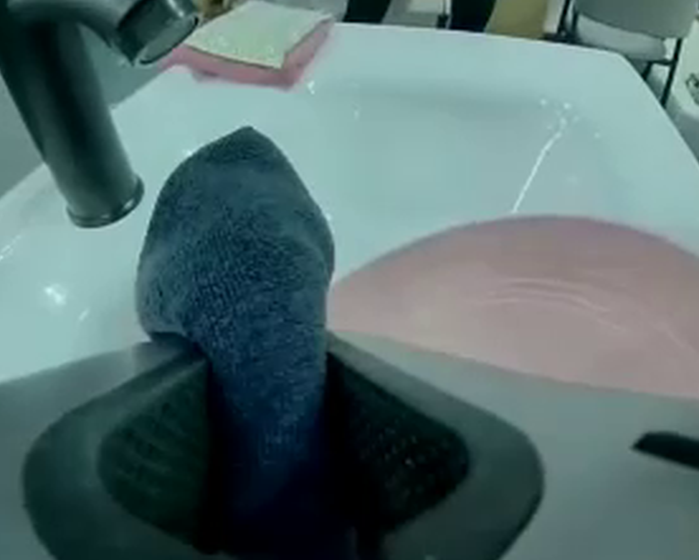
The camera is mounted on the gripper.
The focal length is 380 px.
Tell me how far into the scene the spot at pixel (251, 57) sits, measured from the camera. Report lengths in metres.
=> roughly 0.247 m
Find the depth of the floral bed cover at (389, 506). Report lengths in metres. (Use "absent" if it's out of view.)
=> absent
Give a pixel on any cloth, and its distance along the optical axis in metres. (Use "absent" if it's out of view.)
=> (241, 259), 0.093 m
Roughly how far is the spot at pixel (214, 404) from the spot at pixel (292, 239) in the actual scene (metres)?
=> roughly 0.044 m
